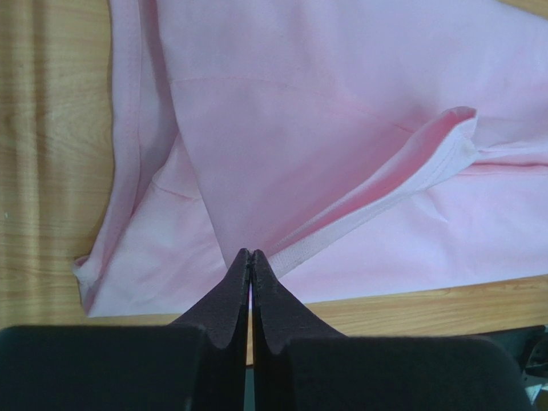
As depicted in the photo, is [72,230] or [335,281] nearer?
[72,230]

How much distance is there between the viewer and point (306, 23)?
8.55 inches

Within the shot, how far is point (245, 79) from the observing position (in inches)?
8.39

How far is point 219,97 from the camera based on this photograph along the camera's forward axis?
0.209 metres

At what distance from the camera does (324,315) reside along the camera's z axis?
303 millimetres

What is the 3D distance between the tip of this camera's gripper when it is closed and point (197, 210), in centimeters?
9.0

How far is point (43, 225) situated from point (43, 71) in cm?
8.1

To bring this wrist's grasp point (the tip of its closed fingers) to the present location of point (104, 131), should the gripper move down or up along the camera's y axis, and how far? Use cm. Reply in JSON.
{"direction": "up", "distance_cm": 6.0}

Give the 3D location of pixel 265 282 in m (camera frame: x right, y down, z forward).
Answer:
(-0.003, 0.022, 0.104)

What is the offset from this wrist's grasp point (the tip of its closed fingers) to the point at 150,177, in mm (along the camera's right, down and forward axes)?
(-62, -36, 62)

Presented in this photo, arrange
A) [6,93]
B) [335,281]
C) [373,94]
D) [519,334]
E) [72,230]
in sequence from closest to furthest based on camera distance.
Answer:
[6,93] < [72,230] < [373,94] < [335,281] < [519,334]

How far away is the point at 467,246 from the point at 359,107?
0.183 meters

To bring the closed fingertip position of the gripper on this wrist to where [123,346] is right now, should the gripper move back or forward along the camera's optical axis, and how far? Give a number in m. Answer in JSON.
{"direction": "back", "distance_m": 0.118}

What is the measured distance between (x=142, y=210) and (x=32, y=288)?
0.253 ft

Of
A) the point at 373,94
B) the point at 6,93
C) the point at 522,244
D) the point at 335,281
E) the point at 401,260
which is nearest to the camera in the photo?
the point at 6,93

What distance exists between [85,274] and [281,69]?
16.8 centimetres

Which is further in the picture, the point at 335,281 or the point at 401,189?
the point at 335,281

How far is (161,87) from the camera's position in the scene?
0.197 m

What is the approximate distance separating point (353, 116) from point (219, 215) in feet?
0.367

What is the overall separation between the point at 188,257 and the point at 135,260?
0.033 metres

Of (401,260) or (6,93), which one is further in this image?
(401,260)

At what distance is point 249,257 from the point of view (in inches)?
5.14

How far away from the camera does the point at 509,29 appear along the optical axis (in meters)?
0.281

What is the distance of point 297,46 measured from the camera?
0.220 metres

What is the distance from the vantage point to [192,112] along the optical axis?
20.6cm

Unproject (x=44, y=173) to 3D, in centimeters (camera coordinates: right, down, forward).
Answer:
(-12.1, -1.7, 18.7)

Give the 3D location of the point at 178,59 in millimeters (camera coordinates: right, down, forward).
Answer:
(-51, -78, 195)
